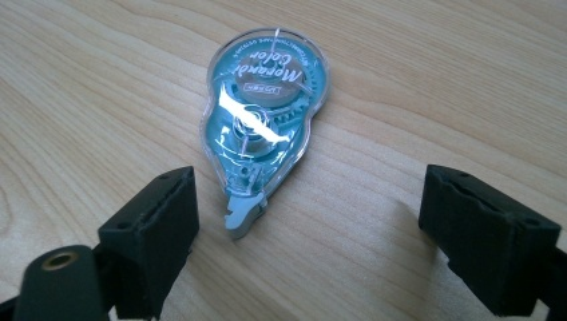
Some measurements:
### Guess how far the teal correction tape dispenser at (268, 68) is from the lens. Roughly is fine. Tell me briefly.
The range from the camera to the teal correction tape dispenser at (268, 68) is 0.12 m.

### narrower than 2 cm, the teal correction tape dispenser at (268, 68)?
No.

